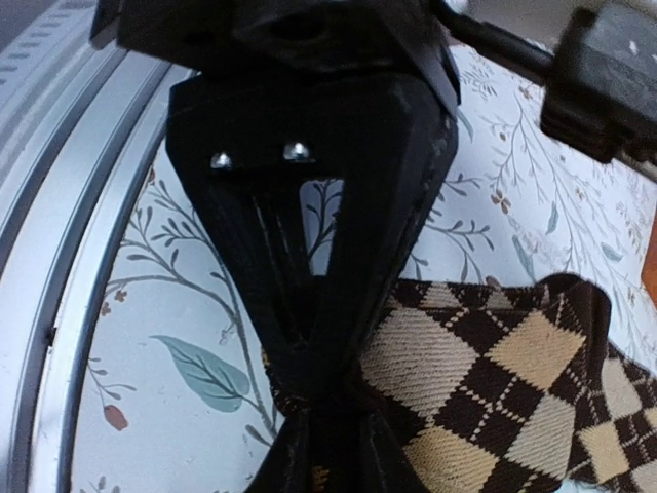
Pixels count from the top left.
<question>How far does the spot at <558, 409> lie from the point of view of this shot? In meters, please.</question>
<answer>0.110 meters</answer>
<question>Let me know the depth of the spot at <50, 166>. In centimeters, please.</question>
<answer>10.7 centimeters</answer>
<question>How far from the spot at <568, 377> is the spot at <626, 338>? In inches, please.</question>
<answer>4.0 inches</answer>
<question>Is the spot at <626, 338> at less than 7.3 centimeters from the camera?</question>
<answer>no</answer>
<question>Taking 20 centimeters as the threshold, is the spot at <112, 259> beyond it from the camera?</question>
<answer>no</answer>
